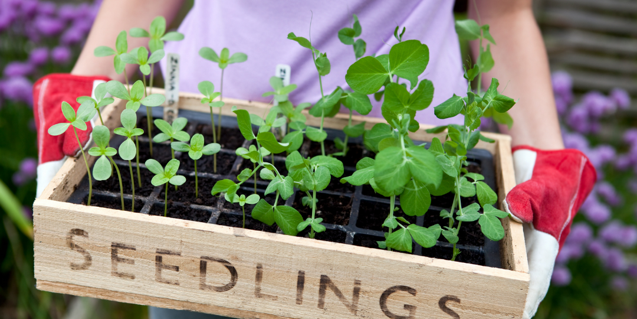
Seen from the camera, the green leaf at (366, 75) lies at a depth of 51.8 cm.
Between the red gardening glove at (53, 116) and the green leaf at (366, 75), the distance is 27.5 cm.
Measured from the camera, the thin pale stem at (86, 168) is 56.3 cm away.
